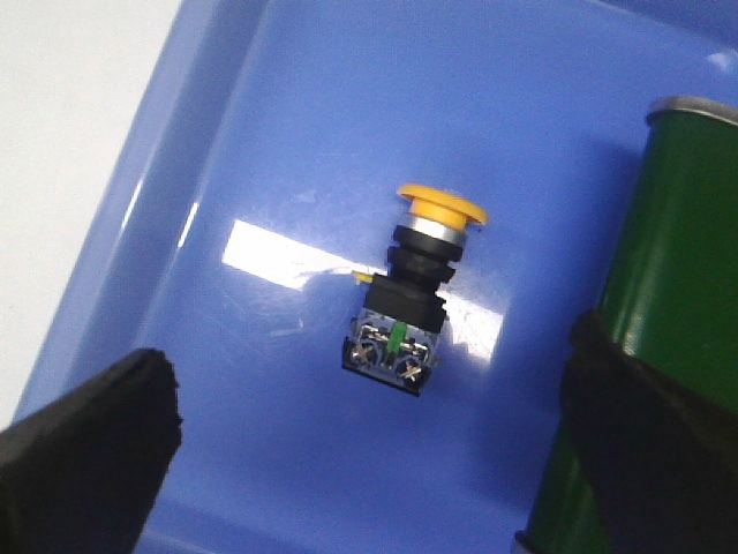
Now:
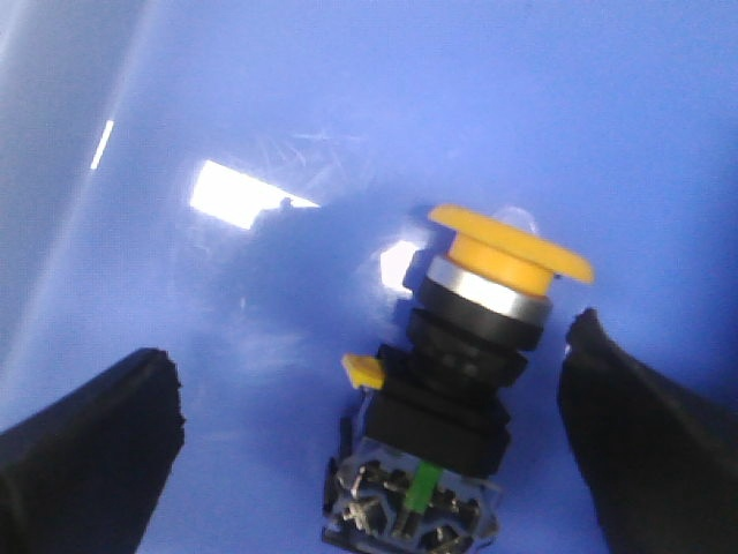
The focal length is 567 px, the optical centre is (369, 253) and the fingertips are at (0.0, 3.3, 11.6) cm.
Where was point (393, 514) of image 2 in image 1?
[381, 353]
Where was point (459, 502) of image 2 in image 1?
[417, 344]
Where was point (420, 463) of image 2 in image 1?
[395, 322]
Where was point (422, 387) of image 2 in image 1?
[395, 281]
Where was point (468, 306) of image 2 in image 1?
[418, 235]
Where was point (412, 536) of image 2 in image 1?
[392, 366]
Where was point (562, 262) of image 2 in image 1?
[469, 208]
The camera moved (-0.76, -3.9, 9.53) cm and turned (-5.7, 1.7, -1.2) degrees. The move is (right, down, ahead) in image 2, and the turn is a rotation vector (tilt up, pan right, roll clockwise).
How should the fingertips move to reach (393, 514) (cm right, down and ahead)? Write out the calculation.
In image 1: (381, 353)
Lens distortion: small
Without the rotation = (381, 353) rotated by (5.7, -1.7, 1.2) degrees = (363, 296)
Disparity in y = 296 - 514 = -218 px
Pixels from centre = 296 - 253 = 43 px
Depth = (focal length * move down - pixels from centre * move ahead) / disparity = (567 * (-3.9) - 43 * 9.53) / (-218) = (-2211.3 - 409.79) / (-218) = -2621.09 / (-218) = 12.0 cm
Right of the camera = (x - centre x) * depth / focal length = (393 - 369) * 12.0 / 567 = 0.5 cm
Down from the camera = (y - centre y) * depth / focal length = (514 - 253) * 12.0 / 567 = 5.5 cm
From the fingertips = (right, down, depth) - fingertips = (0.5, 5.5, 12.0) - (0.0, 3.3, 11.6) = (0.5, 2.2, 0.4) cm
Between the fingers? no
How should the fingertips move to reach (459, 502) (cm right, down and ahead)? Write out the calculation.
In image 1: (417, 344)
Lens distortion: small
Without the rotation = (417, 344) rotated by (5.7, -1.7, 1.2) degrees = (398, 288)
Disparity in y = 288 - 502 = -214 px
Pixels from centre = 288 - 253 = 35 px
Depth = (focal length * move down - pixels from centre * move ahead) / disparity = (567 * (-3.9) - 35 * 9.53) / (-214) = (-2211.3 - 333.55) / (-214) = -2544.85 / (-214) = 11.9 cm
Right of the camera = (x - centre x) * depth / focal length = (459 - 369) * 11.9 / 567 = 1.9 cm
Down from the camera = (y - centre y) * depth / focal length = (502 - 253) * 11.9 / 567 = 5.2 cm
From the fingertips = (right, down, depth) - fingertips = (1.9, 5.2, 11.9) - (0.0, 3.3, 11.6) = (1.9, 1.9, 0.3) cm
Between the fingers? maybe
